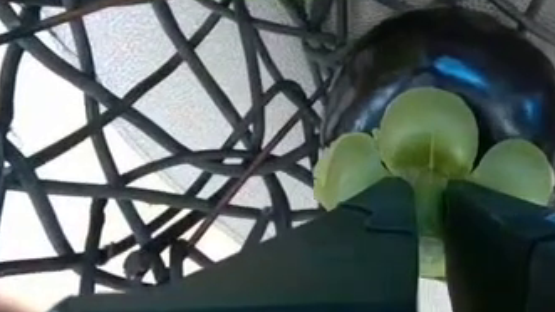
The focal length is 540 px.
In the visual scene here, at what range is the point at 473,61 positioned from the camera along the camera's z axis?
0.113m

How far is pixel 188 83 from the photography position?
0.200 meters

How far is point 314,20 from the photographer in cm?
16.8

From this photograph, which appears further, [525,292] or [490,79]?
[490,79]

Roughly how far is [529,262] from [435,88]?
0.057 m

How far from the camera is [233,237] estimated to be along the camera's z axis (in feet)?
0.742

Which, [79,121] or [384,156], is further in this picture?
[79,121]

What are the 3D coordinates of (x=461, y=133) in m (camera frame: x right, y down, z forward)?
(0.036, -0.004, 0.102)

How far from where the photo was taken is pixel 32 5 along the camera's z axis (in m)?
0.136

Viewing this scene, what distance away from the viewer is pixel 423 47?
0.117 m

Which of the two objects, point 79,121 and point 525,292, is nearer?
point 525,292

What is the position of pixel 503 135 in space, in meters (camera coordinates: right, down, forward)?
(0.048, -0.004, 0.109)

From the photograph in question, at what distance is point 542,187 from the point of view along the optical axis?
0.104 metres

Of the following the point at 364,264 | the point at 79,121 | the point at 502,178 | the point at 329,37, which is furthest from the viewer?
the point at 79,121

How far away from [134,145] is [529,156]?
0.156 m

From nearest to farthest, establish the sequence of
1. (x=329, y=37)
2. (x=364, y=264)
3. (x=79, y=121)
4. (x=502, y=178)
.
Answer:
(x=364, y=264)
(x=502, y=178)
(x=329, y=37)
(x=79, y=121)

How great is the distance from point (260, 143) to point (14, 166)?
0.068m

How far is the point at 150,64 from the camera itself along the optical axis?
20.1 cm

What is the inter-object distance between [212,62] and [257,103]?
2.8cm

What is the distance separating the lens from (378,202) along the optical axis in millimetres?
78

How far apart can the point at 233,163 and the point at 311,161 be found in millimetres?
23

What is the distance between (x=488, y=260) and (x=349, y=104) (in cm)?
6.0

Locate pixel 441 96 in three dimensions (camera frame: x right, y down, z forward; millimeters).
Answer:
(33, -12, 105)
